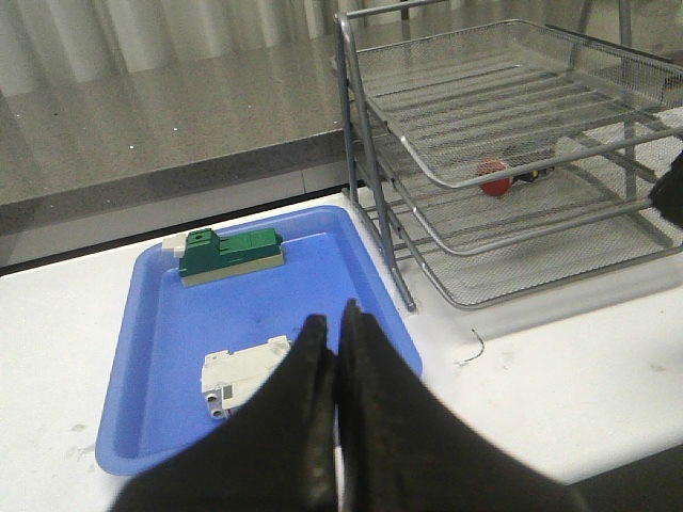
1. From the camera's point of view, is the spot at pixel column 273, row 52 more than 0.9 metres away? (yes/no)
yes
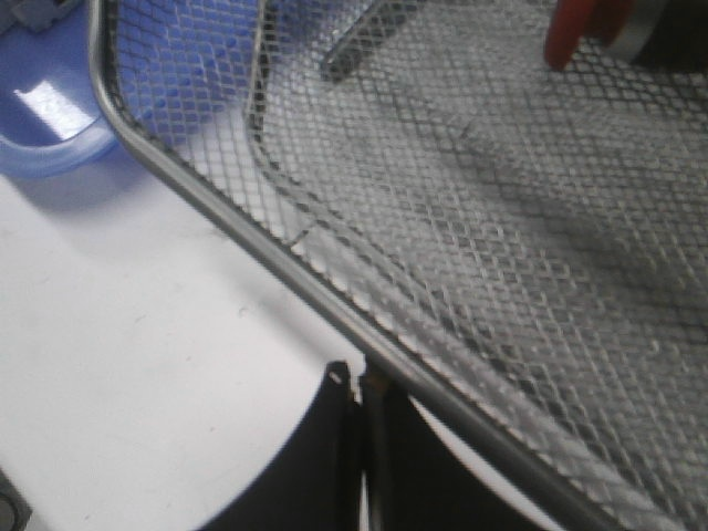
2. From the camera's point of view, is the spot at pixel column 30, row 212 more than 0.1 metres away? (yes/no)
yes
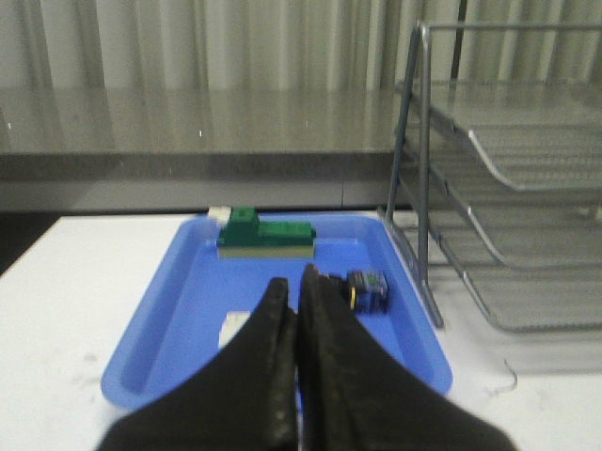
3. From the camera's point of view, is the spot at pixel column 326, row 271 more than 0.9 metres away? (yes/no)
no
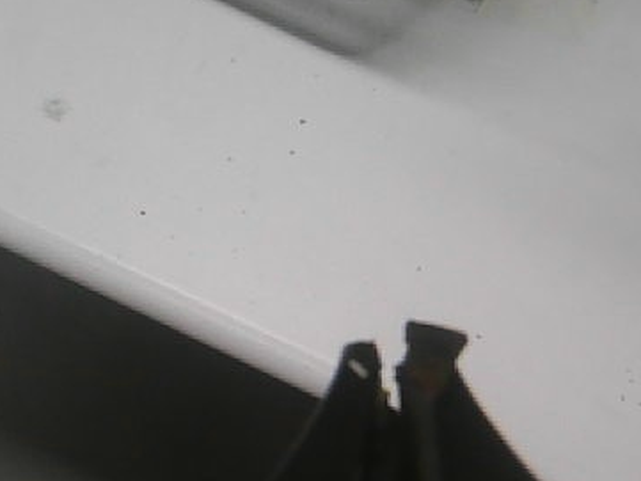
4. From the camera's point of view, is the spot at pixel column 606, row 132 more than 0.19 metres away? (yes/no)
yes
